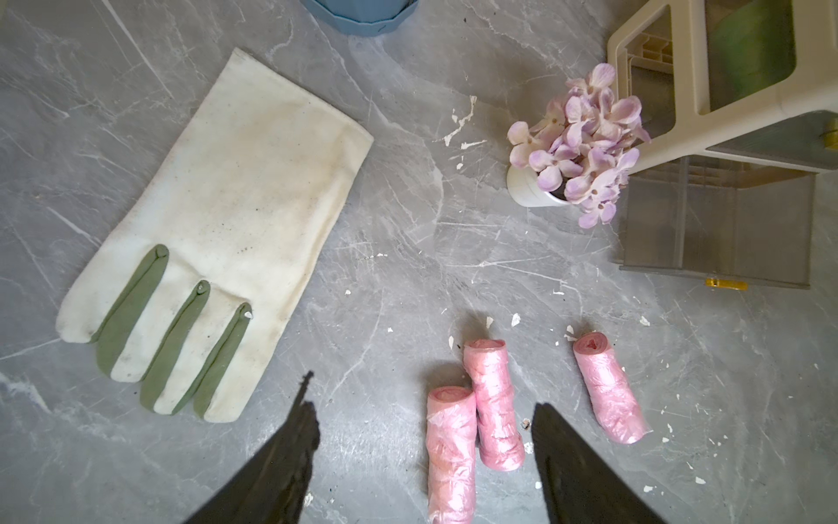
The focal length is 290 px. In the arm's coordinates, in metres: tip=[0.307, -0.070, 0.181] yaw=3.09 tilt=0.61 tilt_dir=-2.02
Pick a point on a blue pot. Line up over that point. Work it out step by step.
Blue pot: at (356, 17)
Spot straight below the gripper: (371, 331)
Offset right in the image ~ -0.019 m
Offset up in the image ~ 0.255 m
Image right, in the arm's axes = (cos(yaw), sin(yaw)) = (cos(3.09), sin(3.09)) = (-0.999, 0.052)
Image up, in the arm's axes = (-sin(yaw), cos(yaw)) = (-0.052, -0.999)
Move = offset right * image right + offset up * image up = -0.019 * (-0.999, 0.052) + 0.255 * (-0.052, -0.999) = (0.006, -0.256) m
Target = tip + move = (0.307, -0.070) + (0.006, -0.256) = (0.313, -0.326) m
Distance to move = sqrt(0.006**2 + (-0.256)**2) = 0.256 m
Lined up before moving (within 0.02 m)? 0.256 >= 0.02, so no
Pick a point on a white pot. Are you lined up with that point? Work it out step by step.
White pot: at (522, 179)
Spot straight below the gripper: (371, 331)
Offset right in the image ~ 0.132 m
Offset up in the image ~ 0.129 m
Image right, in the arm's axes = (cos(yaw), sin(yaw)) = (cos(3.09), sin(3.09)) = (-0.999, 0.052)
Image up, in the arm's axes = (-sin(yaw), cos(yaw)) = (-0.052, -0.999)
Move = offset right * image right + offset up * image up = 0.132 * (-0.999, 0.052) + 0.129 * (-0.052, -0.999) = (-0.139, -0.122) m
Target = tip + move = (0.307, -0.070) + (-0.139, -0.122) = (0.168, -0.192) m
Distance to move = sqrt((-0.139)**2 + (-0.122)**2) = 0.185 m
Lined up (within 0.02 m)? 0.185 >= 0.02, so no
